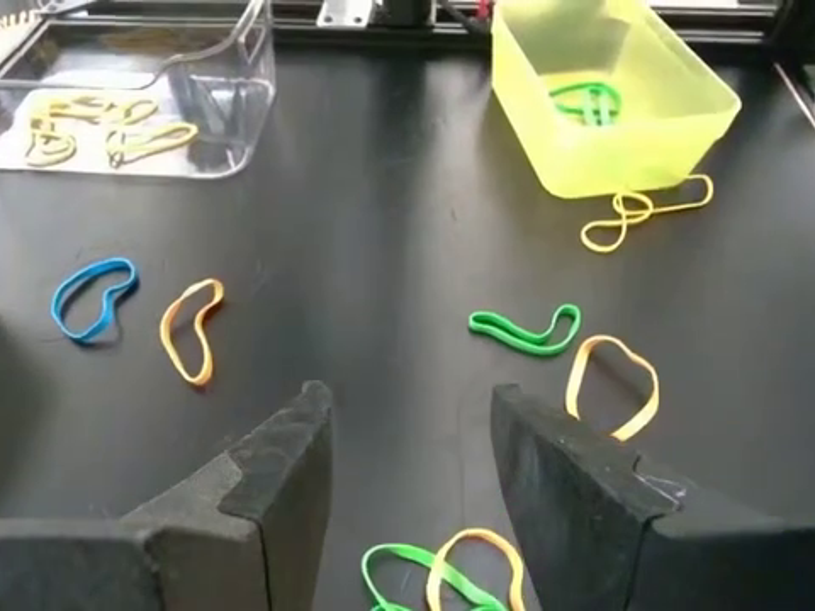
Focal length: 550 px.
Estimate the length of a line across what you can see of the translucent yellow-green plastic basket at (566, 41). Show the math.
Physical size ≈ 17.1 cm
Edges: (500, 99), (737, 99)
Size in pixels = 737 - 500 = 237 px
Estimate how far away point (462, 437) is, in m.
0.293
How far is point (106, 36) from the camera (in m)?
0.561
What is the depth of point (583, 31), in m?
0.493
